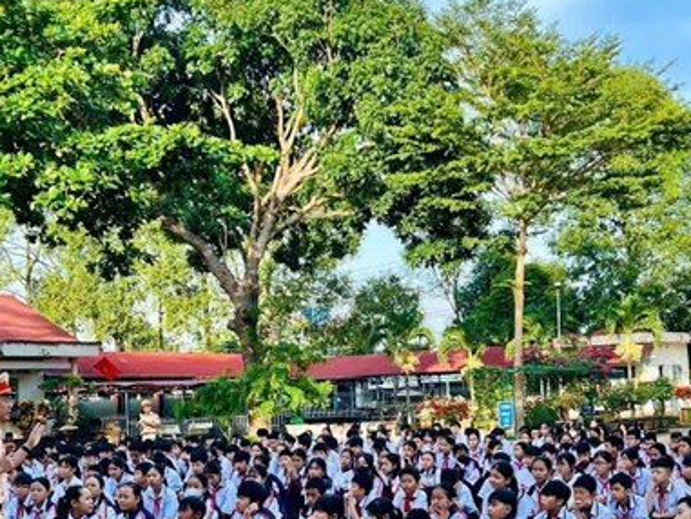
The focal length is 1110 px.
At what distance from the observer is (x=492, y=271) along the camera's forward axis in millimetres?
40547

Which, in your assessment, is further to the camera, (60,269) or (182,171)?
(60,269)

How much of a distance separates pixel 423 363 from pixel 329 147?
41.0 feet

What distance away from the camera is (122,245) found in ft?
66.0

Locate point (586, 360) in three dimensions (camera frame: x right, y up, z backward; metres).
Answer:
(6.68, -2.79, -30.53)

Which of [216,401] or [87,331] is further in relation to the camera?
[87,331]

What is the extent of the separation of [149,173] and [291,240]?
38.8 feet

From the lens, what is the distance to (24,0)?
1783cm

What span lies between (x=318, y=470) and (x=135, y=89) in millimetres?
13455

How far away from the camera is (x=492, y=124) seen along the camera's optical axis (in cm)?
2685

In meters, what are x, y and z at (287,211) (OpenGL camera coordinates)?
(-1.51, 1.25, -28.99)

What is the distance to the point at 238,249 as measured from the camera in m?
29.1

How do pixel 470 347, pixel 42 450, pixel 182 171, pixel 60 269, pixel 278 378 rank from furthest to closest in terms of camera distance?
pixel 60 269, pixel 470 347, pixel 278 378, pixel 182 171, pixel 42 450

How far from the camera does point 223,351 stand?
41.6 meters

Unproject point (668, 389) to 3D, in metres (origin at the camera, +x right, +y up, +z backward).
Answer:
(9.25, -3.71, -31.56)

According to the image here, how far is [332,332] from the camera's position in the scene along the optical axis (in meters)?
38.7

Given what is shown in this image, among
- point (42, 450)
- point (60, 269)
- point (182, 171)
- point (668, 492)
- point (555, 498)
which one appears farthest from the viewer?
point (60, 269)

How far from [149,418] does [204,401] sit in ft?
4.89

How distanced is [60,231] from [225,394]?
5893 mm

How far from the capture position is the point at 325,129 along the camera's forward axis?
27.8m

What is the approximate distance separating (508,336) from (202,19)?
53.7 feet

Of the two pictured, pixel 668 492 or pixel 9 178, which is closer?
pixel 668 492

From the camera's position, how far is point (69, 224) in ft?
57.0
